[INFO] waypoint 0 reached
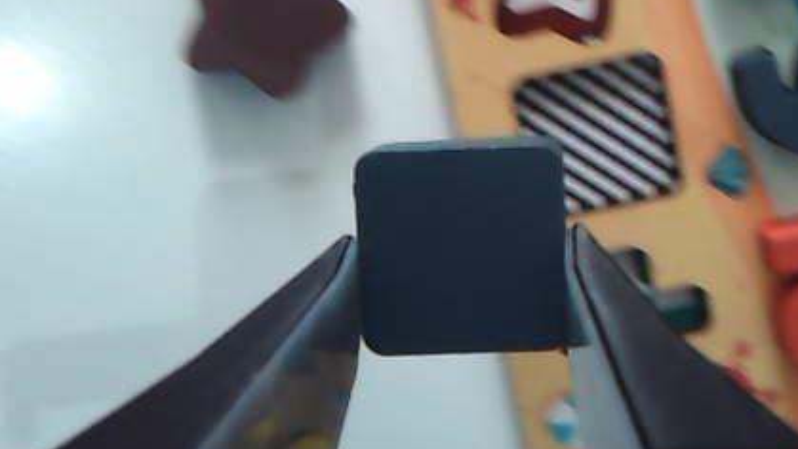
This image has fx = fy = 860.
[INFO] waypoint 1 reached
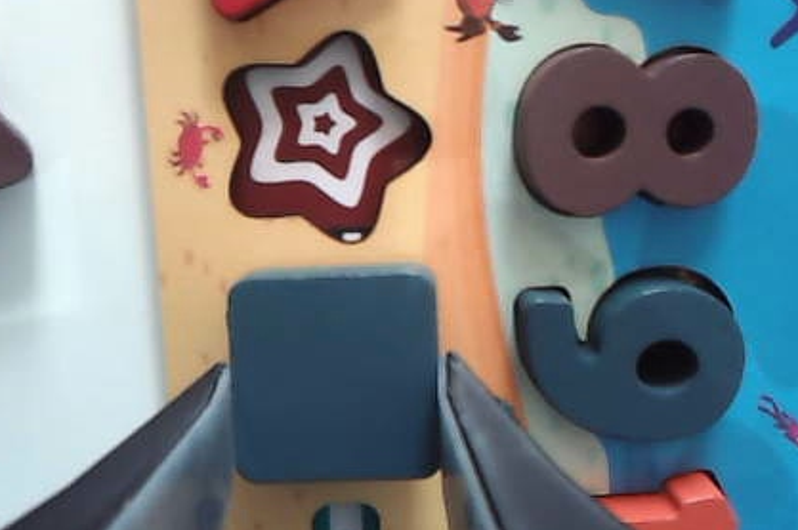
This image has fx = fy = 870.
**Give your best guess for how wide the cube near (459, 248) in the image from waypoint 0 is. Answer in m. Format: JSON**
{"estimate_m": 0.032}

